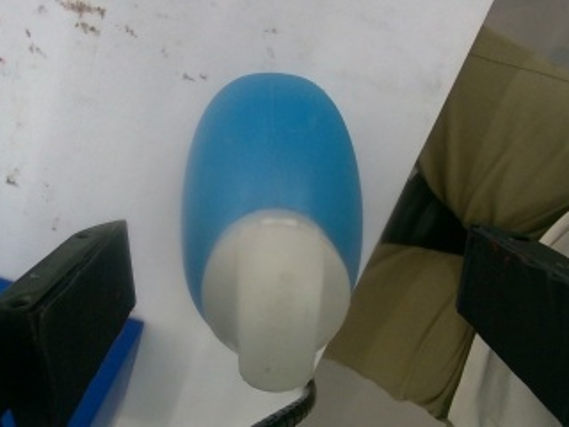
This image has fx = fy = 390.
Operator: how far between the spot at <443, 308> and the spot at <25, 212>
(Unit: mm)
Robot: Around 409mm
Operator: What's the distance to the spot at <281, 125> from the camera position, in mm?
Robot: Around 105mm
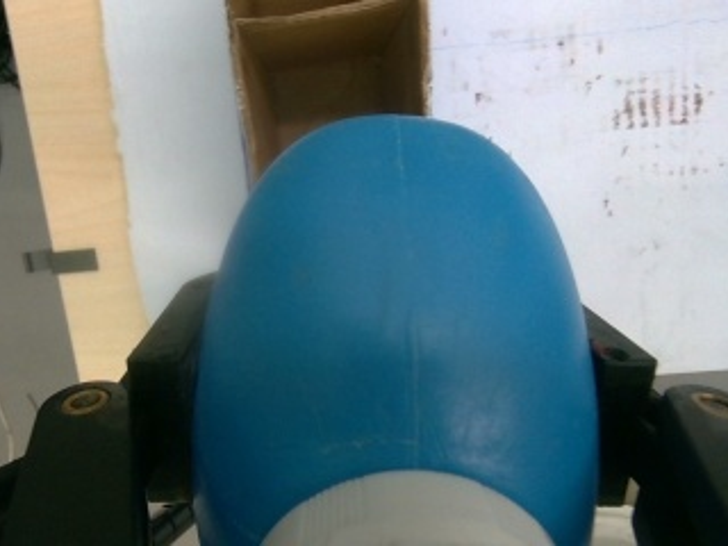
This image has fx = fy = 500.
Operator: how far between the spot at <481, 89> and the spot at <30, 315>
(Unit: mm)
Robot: Around 1172mm
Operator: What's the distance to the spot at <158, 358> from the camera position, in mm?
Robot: Around 71mm
